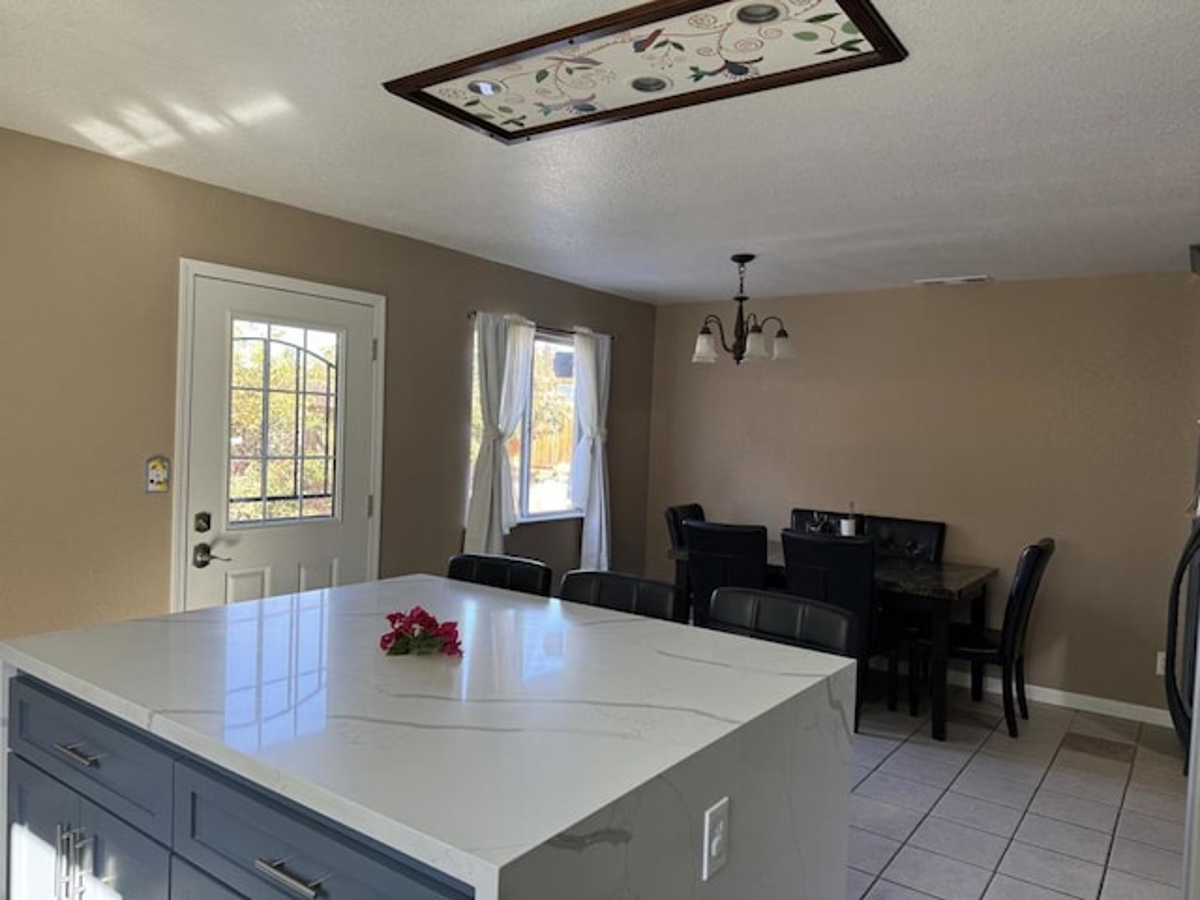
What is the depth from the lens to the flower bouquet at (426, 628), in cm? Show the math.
Edge pixels: (379, 641), (462, 641)
Actual span parallel to the image plane ≈ 19.5 cm
Span in pixels = 462 - 379 = 83 px
Focal length ≈ 810 px
Depth = focal length · actual span / span in pixels = 810 · 19.5 / 83 = 190.3 cm
